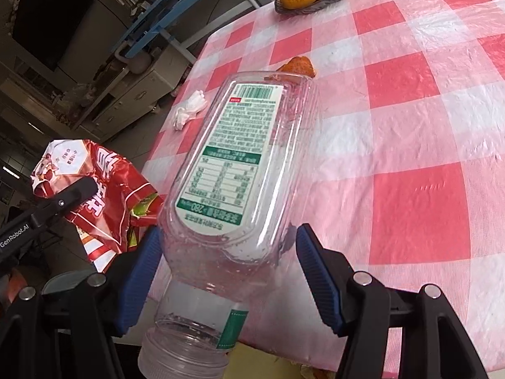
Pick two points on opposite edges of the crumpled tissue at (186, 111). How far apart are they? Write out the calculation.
Physical size ≈ 5.6 cm
Edge pixels: (172, 124), (204, 96)
Size in pixels = √((204 − 172)² + (124 − 96)²) = 43 px
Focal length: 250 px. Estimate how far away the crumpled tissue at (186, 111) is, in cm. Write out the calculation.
Distance from the camera = focal length × physical size ÷ size in pixels = 250 × 5.6 ÷ 43 = 32.6 cm
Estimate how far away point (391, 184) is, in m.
0.122
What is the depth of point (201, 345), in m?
0.095
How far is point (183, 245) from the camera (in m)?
0.111
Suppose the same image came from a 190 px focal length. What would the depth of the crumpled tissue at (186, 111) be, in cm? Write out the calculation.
Distance from the camera = focal length × physical size ÷ size in pixels = 190 × 5.6 ÷ 43 = 24.7 cm
